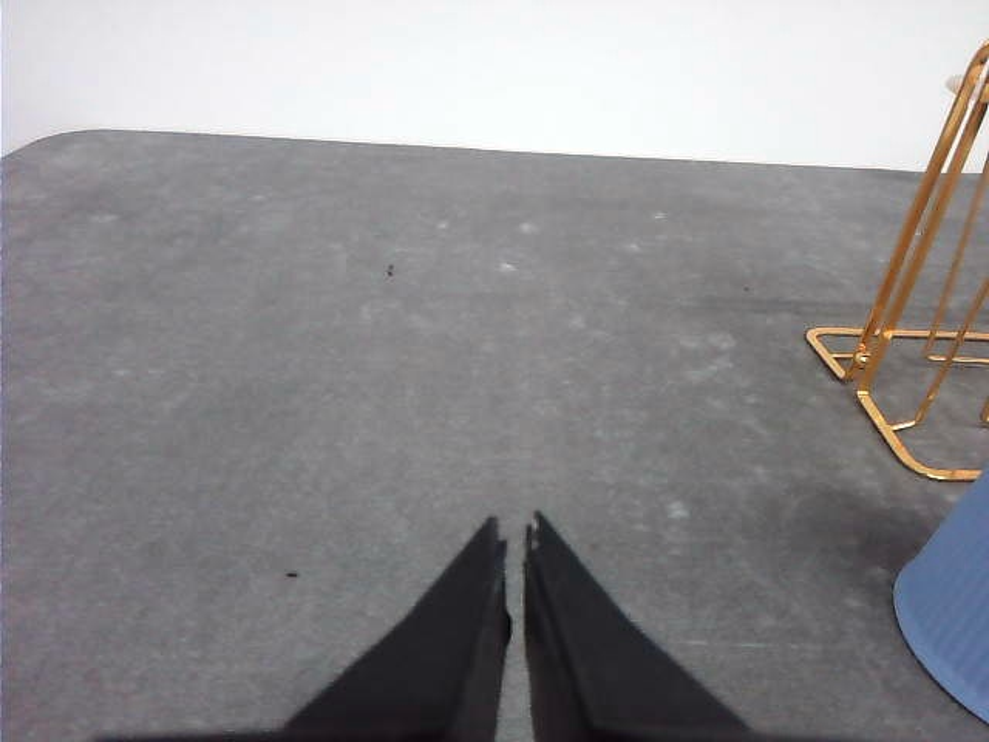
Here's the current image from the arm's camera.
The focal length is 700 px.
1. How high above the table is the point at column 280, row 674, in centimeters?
0.0
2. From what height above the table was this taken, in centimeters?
20.2
